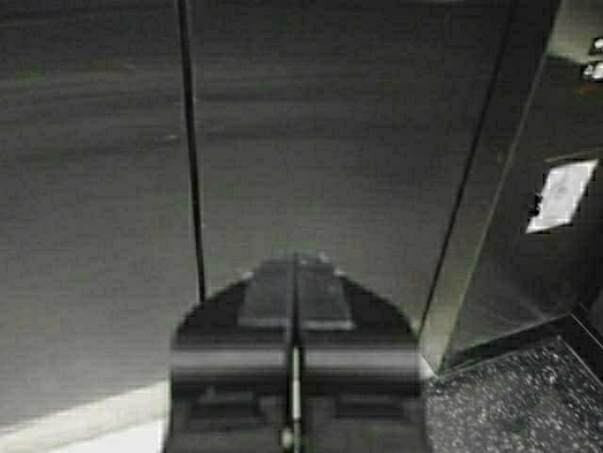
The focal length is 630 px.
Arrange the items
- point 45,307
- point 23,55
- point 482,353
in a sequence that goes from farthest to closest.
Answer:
point 482,353, point 45,307, point 23,55

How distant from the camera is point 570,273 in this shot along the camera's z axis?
3.749ft

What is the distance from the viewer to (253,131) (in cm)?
78.6

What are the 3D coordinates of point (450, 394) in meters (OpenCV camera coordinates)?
(0.281, 0.282, 1.188)

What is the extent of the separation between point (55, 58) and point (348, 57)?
1.087ft

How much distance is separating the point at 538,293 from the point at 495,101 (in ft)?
1.44

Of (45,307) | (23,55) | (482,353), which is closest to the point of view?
(23,55)

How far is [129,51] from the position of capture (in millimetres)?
665

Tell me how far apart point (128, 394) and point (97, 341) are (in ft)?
0.51

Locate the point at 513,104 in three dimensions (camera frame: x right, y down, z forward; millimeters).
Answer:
(285, -190, 845)

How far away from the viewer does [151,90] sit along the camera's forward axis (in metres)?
0.70

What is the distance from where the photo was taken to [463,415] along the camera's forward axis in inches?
45.69

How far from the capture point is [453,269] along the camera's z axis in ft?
3.55

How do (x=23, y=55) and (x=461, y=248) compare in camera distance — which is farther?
(x=461, y=248)

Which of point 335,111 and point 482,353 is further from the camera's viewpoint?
point 482,353

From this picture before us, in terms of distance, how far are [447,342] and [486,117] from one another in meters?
0.45

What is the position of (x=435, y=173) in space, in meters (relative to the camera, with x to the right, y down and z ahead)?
(0.200, -0.109, 0.943)

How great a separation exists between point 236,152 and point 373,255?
1.084 feet

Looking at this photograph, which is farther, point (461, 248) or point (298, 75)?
point (461, 248)

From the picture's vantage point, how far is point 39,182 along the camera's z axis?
736mm

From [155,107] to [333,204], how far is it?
30.7cm

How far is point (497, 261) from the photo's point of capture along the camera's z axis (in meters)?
1.05

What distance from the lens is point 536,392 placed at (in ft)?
3.96
